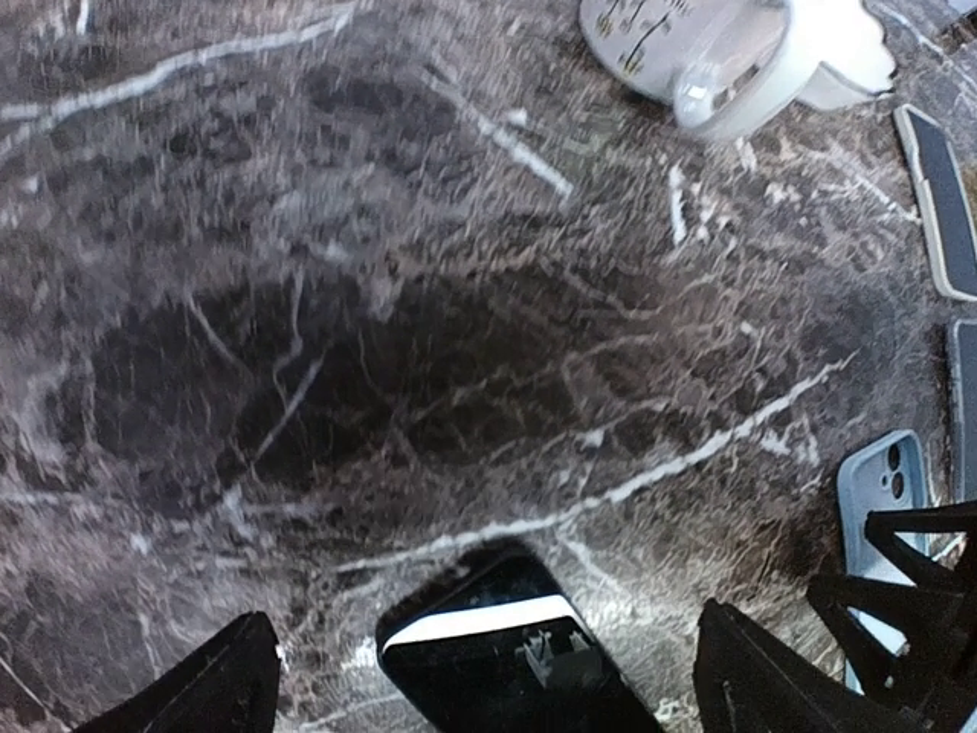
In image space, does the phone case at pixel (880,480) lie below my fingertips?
no

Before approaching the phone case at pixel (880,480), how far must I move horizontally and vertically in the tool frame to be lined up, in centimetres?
right 22.3 centimetres; down 6.2 centimetres

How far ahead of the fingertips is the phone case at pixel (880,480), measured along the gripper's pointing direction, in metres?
about 0.122 metres

